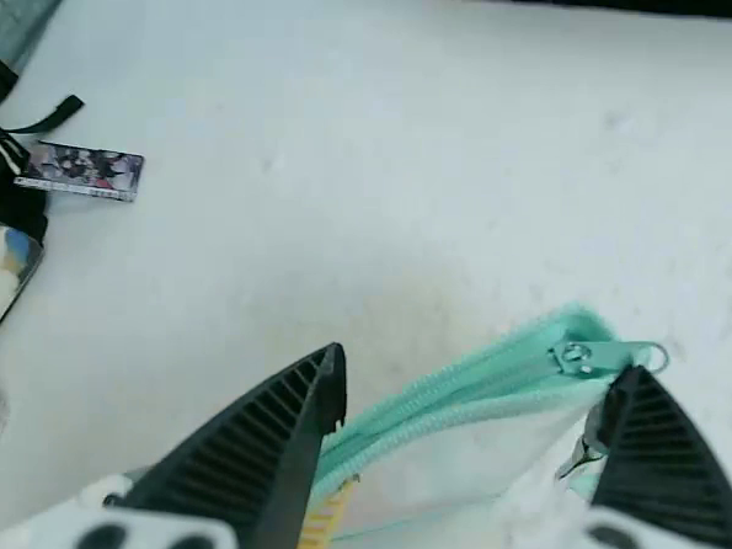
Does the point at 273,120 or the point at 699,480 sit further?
the point at 273,120

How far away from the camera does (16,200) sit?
512 mm

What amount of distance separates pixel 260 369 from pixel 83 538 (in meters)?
0.35

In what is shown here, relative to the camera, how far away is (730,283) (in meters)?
0.35

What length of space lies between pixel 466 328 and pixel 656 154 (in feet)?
0.62

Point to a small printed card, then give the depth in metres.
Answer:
(80, 172), 0.525 metres

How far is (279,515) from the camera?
0.09m

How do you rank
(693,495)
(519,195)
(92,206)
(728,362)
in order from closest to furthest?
1. (693,495)
2. (728,362)
3. (519,195)
4. (92,206)

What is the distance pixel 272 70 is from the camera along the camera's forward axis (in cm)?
55.6

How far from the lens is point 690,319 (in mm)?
349

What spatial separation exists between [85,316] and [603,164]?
0.44m

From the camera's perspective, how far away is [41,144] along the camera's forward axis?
1.754ft

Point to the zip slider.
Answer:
(575, 355)

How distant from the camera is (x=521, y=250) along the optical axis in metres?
0.40

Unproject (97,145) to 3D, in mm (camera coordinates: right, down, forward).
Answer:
(-274, -132, 576)

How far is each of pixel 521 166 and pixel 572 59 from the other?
111 millimetres

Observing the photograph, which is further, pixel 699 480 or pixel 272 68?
pixel 272 68

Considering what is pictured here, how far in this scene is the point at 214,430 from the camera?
101 millimetres

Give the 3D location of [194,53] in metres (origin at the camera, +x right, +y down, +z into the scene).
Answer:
(-0.182, -0.235, 0.597)
